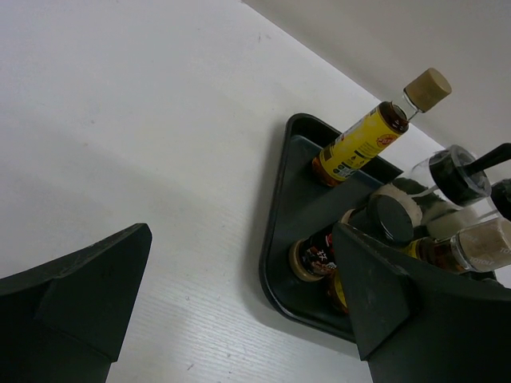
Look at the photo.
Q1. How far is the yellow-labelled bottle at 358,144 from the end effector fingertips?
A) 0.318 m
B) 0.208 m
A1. B

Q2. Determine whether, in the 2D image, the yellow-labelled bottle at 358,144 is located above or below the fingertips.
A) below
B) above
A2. B

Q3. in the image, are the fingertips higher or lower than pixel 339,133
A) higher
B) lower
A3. B

